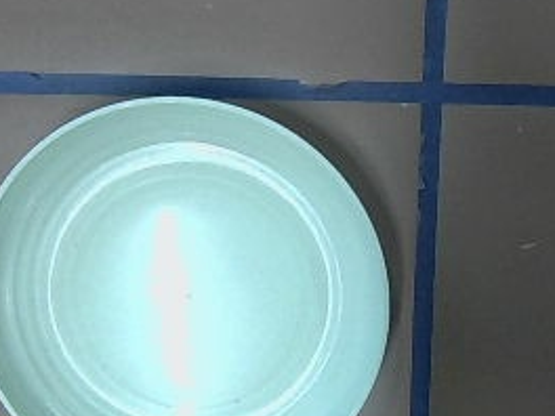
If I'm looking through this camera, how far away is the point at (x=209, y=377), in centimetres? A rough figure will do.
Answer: The point at (x=209, y=377) sits about 49 cm away.
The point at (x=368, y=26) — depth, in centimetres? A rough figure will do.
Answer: Depth: 47 cm.
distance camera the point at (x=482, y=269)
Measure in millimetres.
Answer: Its depth is about 476 mm.
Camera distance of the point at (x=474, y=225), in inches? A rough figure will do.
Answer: Somewhere near 19 in.
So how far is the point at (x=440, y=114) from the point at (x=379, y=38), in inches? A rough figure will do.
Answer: Roughly 2 in.
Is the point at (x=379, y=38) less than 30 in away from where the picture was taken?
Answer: yes
